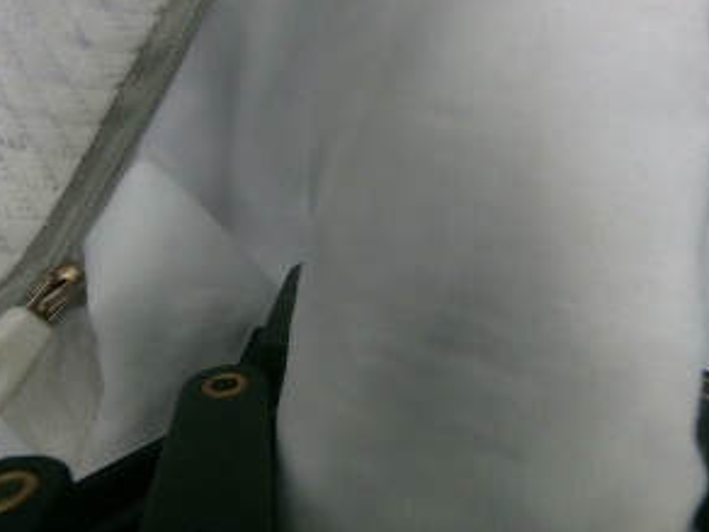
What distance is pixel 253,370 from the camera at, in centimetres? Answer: 8.7
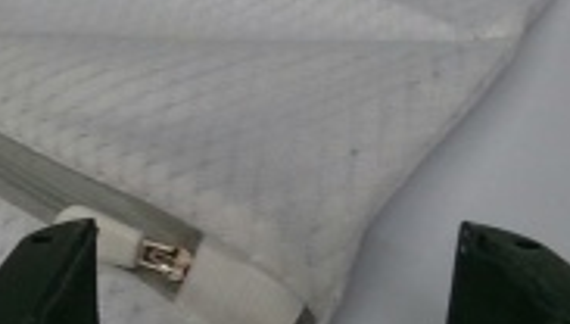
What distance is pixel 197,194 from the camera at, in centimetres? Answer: 15.4
